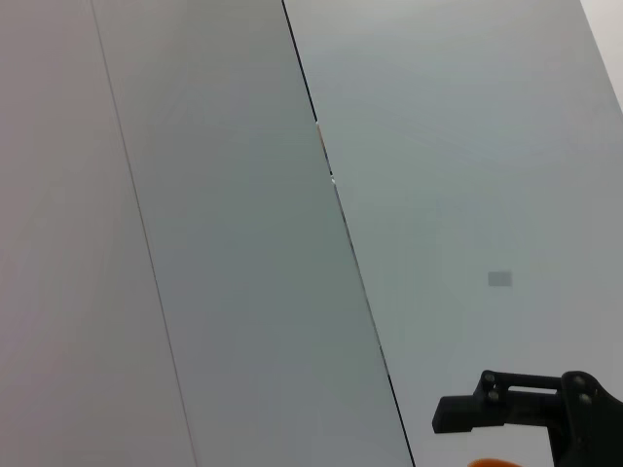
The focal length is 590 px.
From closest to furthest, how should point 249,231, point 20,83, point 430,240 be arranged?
point 20,83 < point 249,231 < point 430,240

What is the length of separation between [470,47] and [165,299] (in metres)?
0.556

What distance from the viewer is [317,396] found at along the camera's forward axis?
747mm

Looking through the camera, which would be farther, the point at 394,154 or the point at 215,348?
the point at 394,154

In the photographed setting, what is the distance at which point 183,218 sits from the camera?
0.659 metres

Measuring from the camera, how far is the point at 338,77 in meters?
0.951

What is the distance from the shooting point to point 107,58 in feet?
2.141

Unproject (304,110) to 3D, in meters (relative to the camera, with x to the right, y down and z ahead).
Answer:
(-0.001, -0.203, 0.957)

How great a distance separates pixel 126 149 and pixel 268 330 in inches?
10.38

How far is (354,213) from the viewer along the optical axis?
935 millimetres

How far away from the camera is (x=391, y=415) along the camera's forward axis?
0.872m

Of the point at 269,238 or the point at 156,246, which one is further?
the point at 269,238

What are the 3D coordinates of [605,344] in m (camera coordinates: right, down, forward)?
(0.380, 0.138, 0.756)

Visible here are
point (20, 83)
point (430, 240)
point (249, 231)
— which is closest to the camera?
point (20, 83)

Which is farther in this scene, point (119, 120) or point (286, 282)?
point (286, 282)

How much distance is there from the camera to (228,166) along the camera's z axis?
2.471 ft

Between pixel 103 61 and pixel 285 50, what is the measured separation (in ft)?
1.284

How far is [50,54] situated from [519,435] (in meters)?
0.738

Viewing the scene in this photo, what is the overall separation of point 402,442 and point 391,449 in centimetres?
3.6

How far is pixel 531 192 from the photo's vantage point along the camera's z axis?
80.1cm

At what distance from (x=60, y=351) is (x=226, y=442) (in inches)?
7.86

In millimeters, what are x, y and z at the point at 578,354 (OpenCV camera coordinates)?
(353, 153, 772)

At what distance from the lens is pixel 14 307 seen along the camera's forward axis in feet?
1.563
